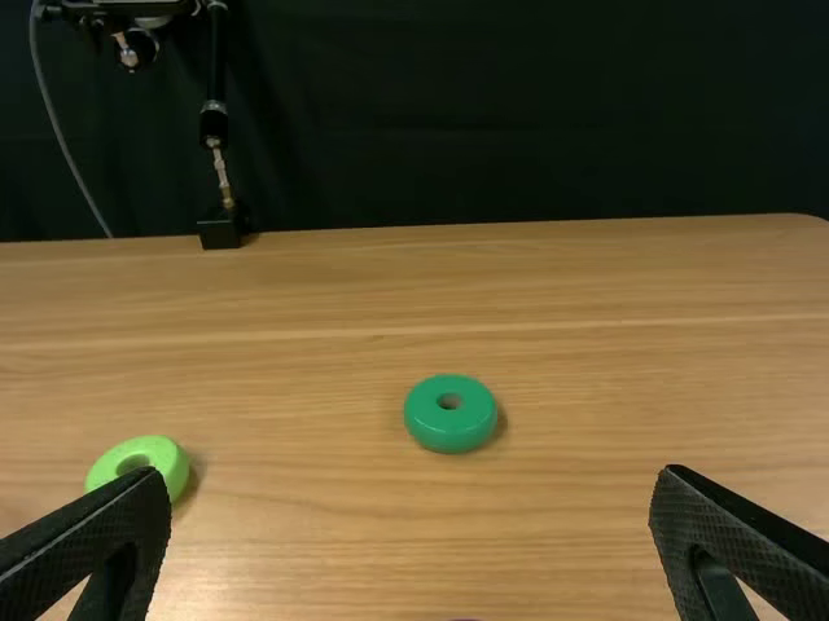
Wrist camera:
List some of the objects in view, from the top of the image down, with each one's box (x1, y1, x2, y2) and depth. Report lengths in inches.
green ring: [404, 374, 497, 453]; 12.1 in
green ring: [84, 436, 190, 503]; 11.3 in

